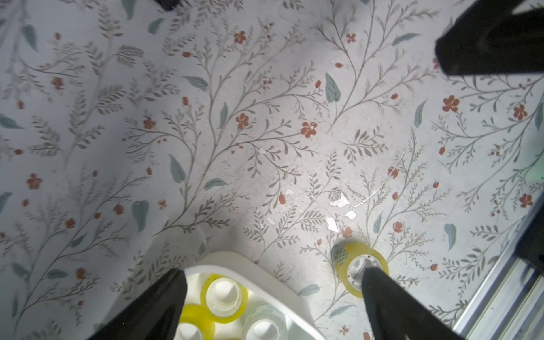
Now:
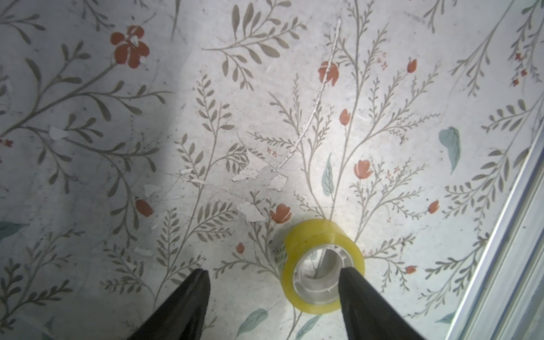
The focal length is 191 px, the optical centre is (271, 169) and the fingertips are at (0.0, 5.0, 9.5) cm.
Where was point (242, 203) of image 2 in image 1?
[329, 217]
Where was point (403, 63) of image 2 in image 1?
[431, 181]
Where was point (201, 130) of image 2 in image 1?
[324, 174]
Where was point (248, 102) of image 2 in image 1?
[350, 170]
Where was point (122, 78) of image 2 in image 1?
[299, 139]
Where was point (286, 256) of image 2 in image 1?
[346, 254]
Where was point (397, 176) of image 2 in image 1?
[416, 239]
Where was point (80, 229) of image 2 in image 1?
[249, 196]
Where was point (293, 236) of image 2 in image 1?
[351, 246]
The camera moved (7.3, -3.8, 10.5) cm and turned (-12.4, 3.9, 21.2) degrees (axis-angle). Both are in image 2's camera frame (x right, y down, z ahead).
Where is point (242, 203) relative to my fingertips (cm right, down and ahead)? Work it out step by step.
In image 1: (329, 217)
Lens distortion: small
Without the rotation = (329, 217) rotated by (12.4, -3.9, -21.2) degrees = (320, 154)
Parallax in x = 320 - 242 = 78 px
Pixels from centre = 320 - 271 = 49 px
Depth = (focal length * move right - pixels from centre * move ahead) / parallax = (191 * 7.3 - 49 * 10.5) / 78 = (1394.3 - 514.5) / 78 = 879.8 / 78 = 11.3 cm
Right of the camera = (x - centre x) * depth / focal length = (242 - 271) * 11.3 / 191 = -1.7 cm
Down from the camera = (y - centre y) * depth / focal length = (203 - 169) * 11.3 / 191 = 2.0 cm
Offset = (right, down, depth) - fingertips = (-1.7, 2.0, 11.3) - (0.0, 5.0, 9.5) = (-1.7, -3.0, 1.8) cm
Between the fingers? no
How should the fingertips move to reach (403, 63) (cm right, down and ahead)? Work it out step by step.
In image 1: (431, 181)
Lens distortion: small, but non-square pixels can throw off triangulation
Depth by eye ≈ 10.9 cm
Right of the camera ≈ 7.5 cm
Down from the camera ≈ -5.7 cm
Offset = (right, down, depth) - fingertips = (7.5, -5.7, 10.9) - (0.0, 5.0, 9.5) = (7.5, -10.7, 1.4) cm
Between the fingers? no
